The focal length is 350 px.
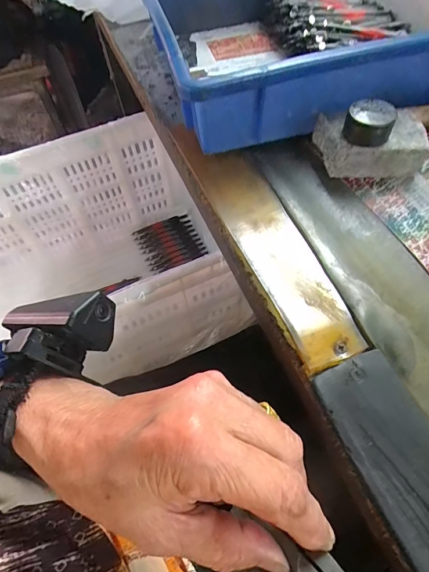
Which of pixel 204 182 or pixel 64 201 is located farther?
pixel 64 201

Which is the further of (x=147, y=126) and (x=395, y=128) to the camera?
(x=147, y=126)

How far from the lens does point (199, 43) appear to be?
450 mm

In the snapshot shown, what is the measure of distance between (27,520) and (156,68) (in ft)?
1.558

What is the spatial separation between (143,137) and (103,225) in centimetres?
20.8

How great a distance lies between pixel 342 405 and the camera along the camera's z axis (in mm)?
200

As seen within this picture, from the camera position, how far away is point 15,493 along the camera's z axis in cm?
19.8

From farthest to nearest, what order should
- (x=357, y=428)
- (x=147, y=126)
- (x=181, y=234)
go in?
(x=181, y=234), (x=147, y=126), (x=357, y=428)

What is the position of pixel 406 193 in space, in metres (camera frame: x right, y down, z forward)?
(0.165, -0.080, 0.296)

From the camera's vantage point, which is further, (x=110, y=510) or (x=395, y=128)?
(x=395, y=128)

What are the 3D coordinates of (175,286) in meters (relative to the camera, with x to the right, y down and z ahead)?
(-0.048, 0.001, 0.426)

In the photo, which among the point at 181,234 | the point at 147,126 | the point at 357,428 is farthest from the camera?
the point at 181,234

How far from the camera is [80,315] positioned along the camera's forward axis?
191mm

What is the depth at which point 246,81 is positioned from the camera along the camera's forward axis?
26.8 cm

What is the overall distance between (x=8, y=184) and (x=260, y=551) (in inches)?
24.11

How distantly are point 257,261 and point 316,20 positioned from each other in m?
0.293

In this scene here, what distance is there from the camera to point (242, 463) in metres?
0.123

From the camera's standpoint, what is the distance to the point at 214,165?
1.072 ft

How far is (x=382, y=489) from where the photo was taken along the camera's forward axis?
0.583 ft

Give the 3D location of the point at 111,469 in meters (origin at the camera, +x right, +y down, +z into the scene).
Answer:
(-0.039, 0.070, 0.132)

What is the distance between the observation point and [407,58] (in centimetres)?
29.5

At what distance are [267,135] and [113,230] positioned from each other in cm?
49.4

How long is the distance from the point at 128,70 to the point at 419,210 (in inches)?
16.29
